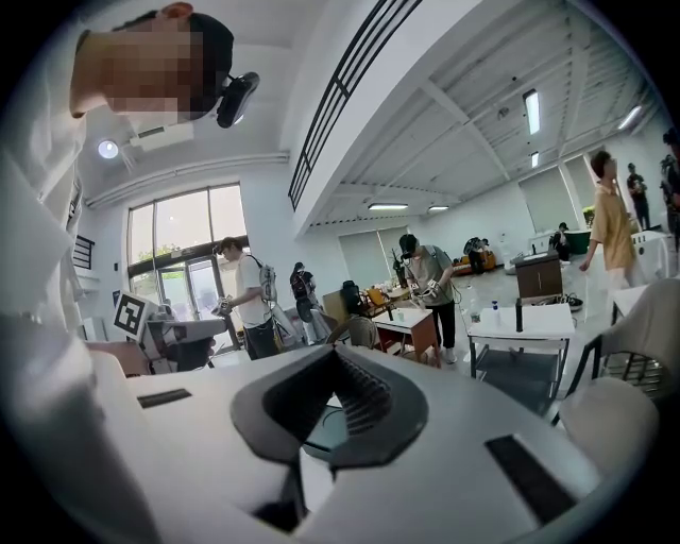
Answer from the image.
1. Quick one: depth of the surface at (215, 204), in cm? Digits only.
367.0
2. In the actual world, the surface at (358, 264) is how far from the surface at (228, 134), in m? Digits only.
4.901
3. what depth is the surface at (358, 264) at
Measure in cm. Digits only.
518.0
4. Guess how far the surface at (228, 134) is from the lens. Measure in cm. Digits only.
244.0
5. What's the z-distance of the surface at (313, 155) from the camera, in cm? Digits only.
253.1
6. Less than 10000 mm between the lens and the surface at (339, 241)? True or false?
True.
